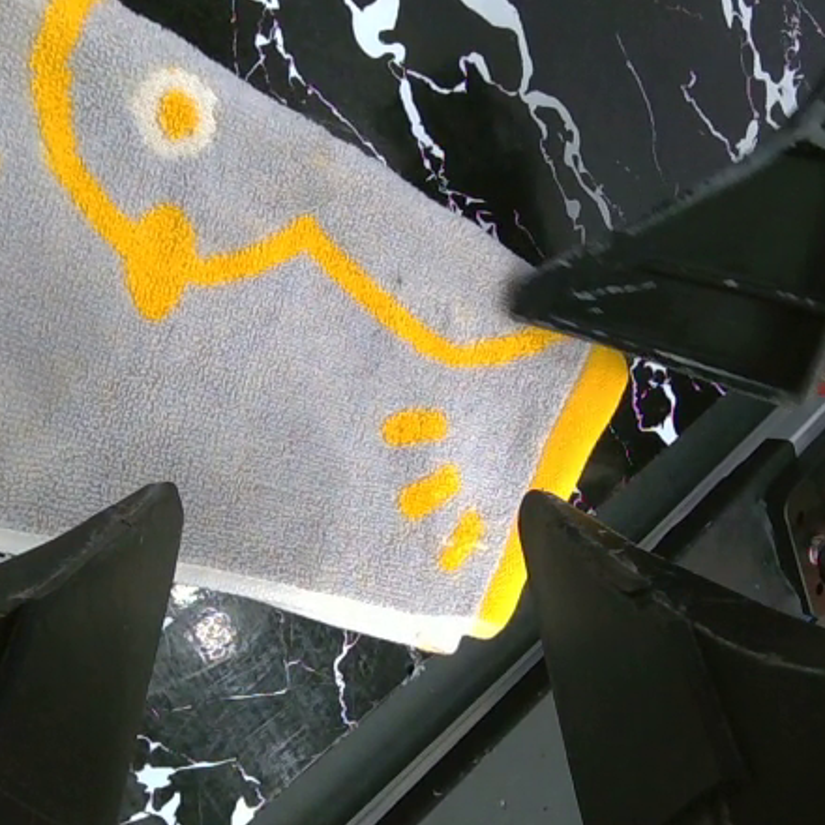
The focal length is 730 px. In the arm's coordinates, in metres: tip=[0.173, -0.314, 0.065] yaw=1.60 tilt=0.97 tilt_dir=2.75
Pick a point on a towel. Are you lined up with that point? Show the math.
Towel: at (70, 272)
Going straight down, the gripper lands at: (253, 489)
Error right in the picture ≈ -0.047 m
Error up in the picture ≈ 0.051 m
Picture right, in the arm's axes = (cos(yaw), sin(yaw)) = (cos(1.60), sin(1.60)) = (-0.029, 1.000)
Picture up, in the arm's axes = (-sin(yaw), cos(yaw)) = (-1.000, -0.029)
Move = error right × picture right + error up × picture up = -0.047 × (-0.029, 1.000) + 0.051 × (-1.000, -0.029) = (-0.050, -0.048) m
Target = tip + move = (0.173, -0.314) + (-0.050, -0.048) = (0.123, -0.362) m
Distance to move = √((-0.050)² + (-0.048)²) = 0.069 m
Lined up (within 0.02 m)? 0.069 ≥ 0.02, so no
